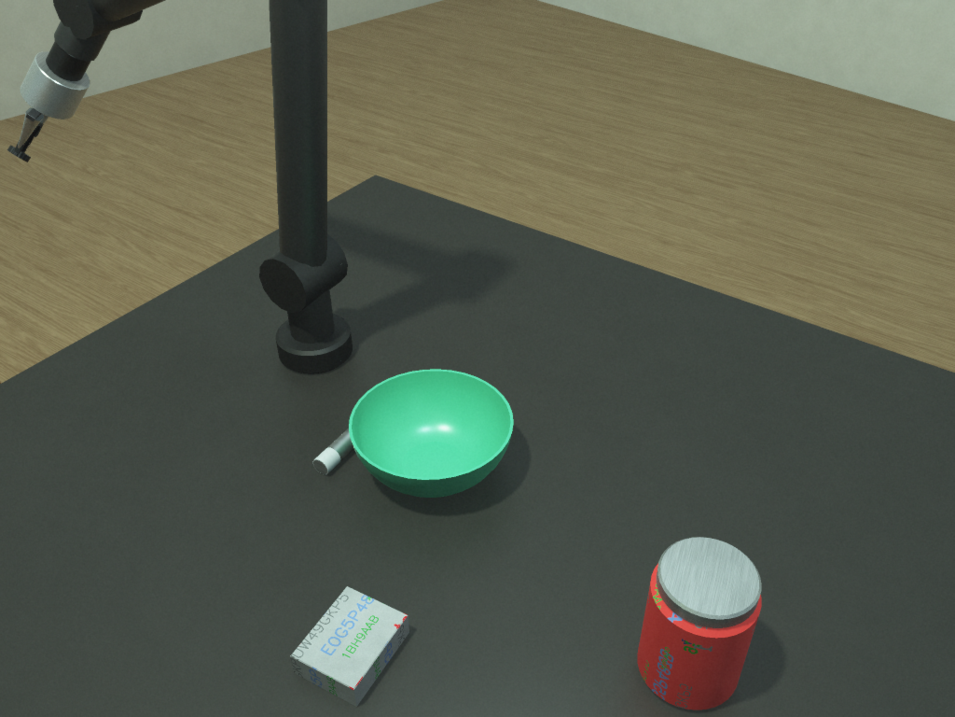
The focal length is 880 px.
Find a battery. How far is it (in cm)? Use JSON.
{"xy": [334, 454], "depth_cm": 94.3}
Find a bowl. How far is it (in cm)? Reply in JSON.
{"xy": [431, 431], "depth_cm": 98.7}
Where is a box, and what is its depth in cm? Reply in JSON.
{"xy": [351, 645], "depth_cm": 74.8}
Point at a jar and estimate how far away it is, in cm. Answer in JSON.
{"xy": [698, 622], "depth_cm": 65.9}
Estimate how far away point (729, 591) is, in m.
0.67
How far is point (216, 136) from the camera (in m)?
3.42
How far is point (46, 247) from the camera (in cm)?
276.4
